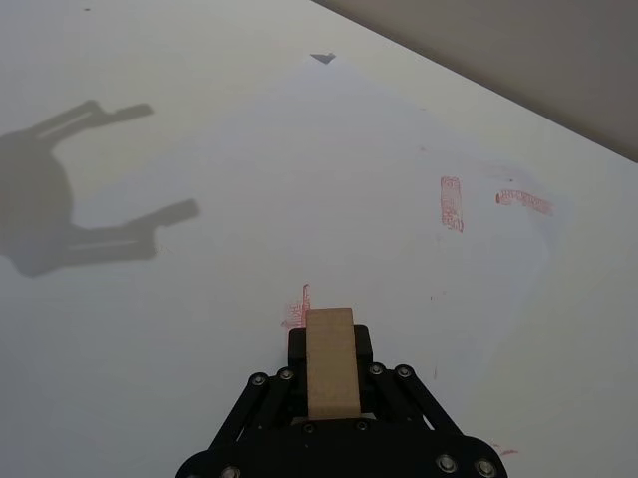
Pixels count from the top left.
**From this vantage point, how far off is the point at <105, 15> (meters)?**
roughly 0.292 m

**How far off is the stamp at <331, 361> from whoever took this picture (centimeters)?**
roughly 14.4 cm

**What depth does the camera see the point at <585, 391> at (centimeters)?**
roughly 18.3 cm

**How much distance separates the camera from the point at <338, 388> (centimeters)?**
roughly 13.9 cm

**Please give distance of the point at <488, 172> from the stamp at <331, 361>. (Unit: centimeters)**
roughly 17.1 cm

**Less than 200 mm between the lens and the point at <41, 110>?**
no

